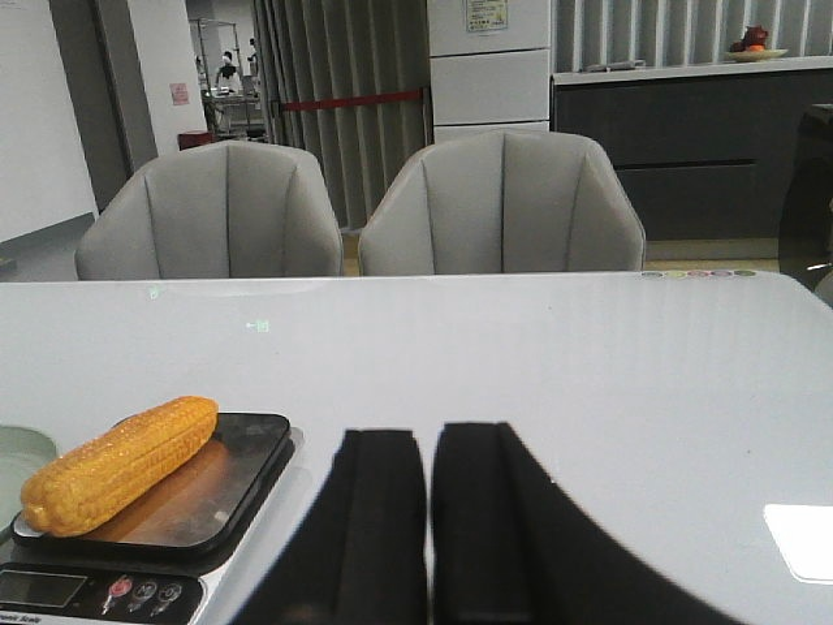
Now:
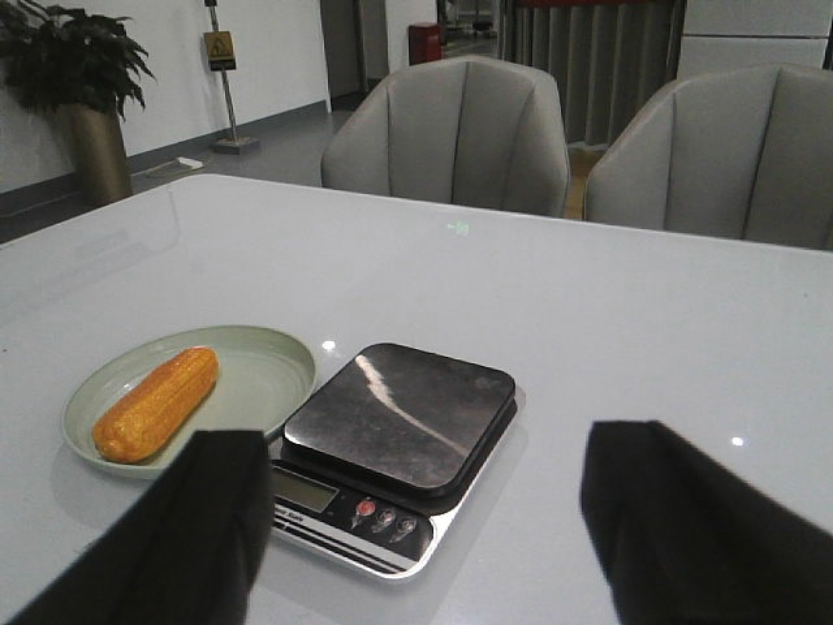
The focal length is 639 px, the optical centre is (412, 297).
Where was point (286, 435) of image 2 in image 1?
[17, 531]
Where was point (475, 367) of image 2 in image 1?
[246, 416]
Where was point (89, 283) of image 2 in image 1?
out of view
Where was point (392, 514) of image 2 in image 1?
[153, 586]
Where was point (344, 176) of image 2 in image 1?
[105, 269]
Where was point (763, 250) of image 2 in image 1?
[513, 279]
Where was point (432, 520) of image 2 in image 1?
[202, 579]
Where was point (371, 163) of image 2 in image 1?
[135, 252]
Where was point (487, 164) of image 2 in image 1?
[262, 241]
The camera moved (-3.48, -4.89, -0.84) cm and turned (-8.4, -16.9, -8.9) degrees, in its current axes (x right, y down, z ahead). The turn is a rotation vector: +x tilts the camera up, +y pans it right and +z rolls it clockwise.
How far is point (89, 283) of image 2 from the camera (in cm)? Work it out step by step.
Match in image 1: out of view, so can't triangulate
Depth ~ 78.6 cm
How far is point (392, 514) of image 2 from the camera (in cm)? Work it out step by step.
Match in image 1: (153, 586)
Lens distortion: small
Without the rotation = (153, 586) rotated by (8.4, 16.9, 8.9) degrees = (332, 439)
Shift in y = 439 - 514 = -75 px
Pixels from centre = 439 - 297 = 142 px
Depth = (focal length * move down - pixels from centre * move ahead) / shift = (639 * (-4.89) - 142 * (-0.84)) / (-75) = (-3124.71 - (-119.28)) / (-75) = -3005.43 / (-75) = 40.1 cm
